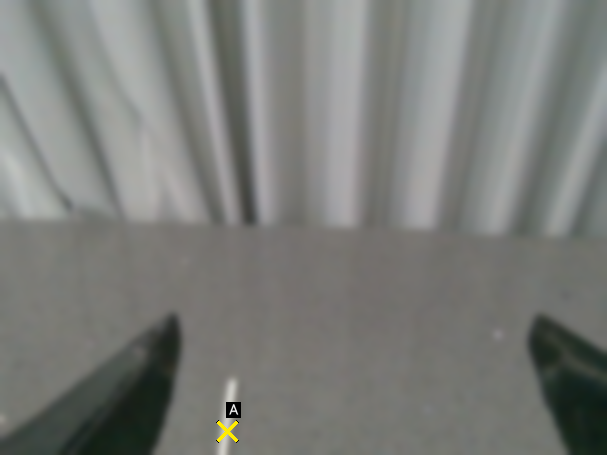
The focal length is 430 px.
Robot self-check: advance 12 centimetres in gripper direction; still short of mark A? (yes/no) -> yes
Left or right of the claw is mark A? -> left
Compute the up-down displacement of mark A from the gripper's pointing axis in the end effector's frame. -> 28.4 centimetres down
